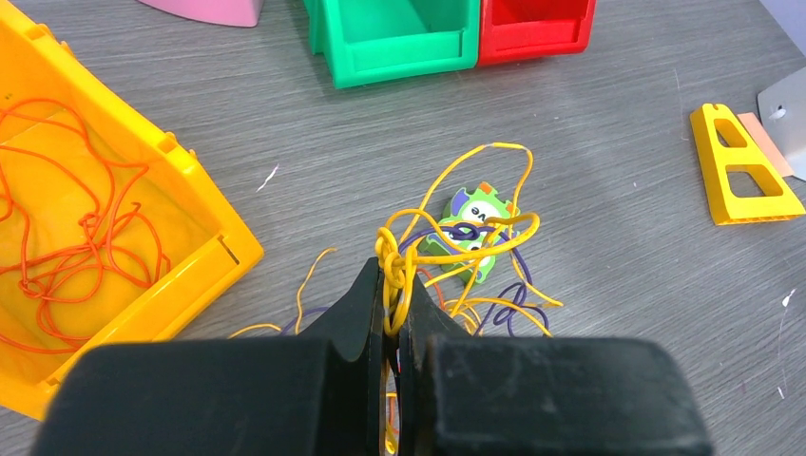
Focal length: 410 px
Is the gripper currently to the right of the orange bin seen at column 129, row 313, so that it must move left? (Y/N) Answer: Y
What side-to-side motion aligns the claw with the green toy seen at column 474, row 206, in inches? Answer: right: 2.1 inches
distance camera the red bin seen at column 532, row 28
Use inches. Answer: 13.5 inches
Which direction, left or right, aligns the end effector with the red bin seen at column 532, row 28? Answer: right
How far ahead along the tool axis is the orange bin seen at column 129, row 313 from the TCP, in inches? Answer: 0.5 inches
